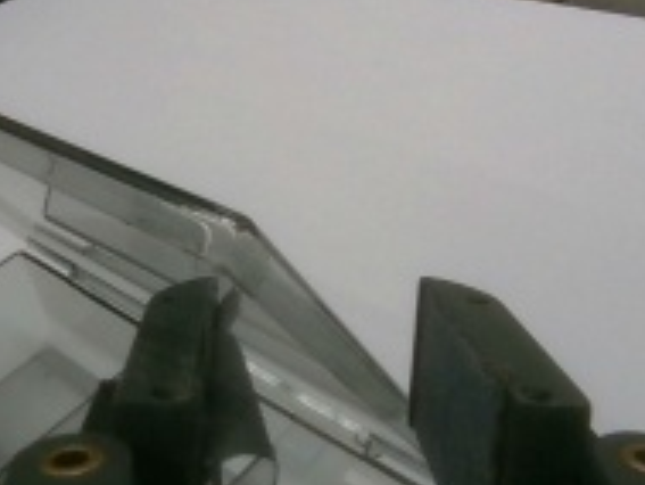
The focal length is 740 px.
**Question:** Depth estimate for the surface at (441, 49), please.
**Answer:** Depth: 18.0 inches.

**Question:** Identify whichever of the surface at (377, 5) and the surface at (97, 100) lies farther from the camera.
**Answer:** The surface at (377, 5) sits farther back.

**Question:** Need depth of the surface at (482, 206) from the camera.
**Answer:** It's about 13.0 inches away.

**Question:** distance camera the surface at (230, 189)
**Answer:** It's roughly 13.9 inches from the lens.

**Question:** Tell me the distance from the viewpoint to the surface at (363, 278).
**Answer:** 11.8 inches, roughly.

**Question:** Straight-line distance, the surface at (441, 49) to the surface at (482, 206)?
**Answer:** My estimate is 6.3 inches.

